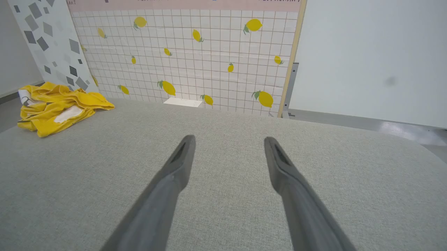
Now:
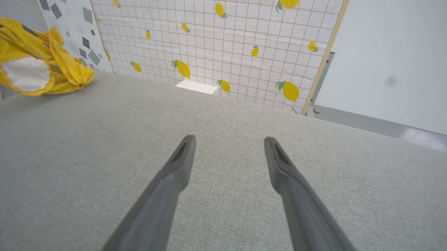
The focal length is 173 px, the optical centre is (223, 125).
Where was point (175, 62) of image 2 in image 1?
[160, 82]
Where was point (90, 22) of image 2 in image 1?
[77, 52]
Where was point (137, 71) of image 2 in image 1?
[125, 93]
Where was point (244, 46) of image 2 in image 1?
[221, 64]
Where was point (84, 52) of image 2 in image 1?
[71, 80]
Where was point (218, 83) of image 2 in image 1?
[201, 98]
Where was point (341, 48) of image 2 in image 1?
[305, 59]
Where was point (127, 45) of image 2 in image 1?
[114, 71]
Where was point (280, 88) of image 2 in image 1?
[256, 97]
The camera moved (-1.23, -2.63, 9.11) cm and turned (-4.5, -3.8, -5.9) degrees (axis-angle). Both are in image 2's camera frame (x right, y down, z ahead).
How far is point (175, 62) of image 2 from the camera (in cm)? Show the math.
In image 1: (160, 82)
Lens distortion: small
Corrected for the turn = (160, 82) rotated by (4.5, 3.8, 5.9) degrees = (177, 63)
Disparity in x = 177 - 175 = 2 px, too small to triangulate
Depth ≈ 96.2 cm
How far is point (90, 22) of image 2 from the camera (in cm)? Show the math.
In image 1: (77, 52)
Lens distortion: too large to triangulate
Depth ≈ 99.4 cm
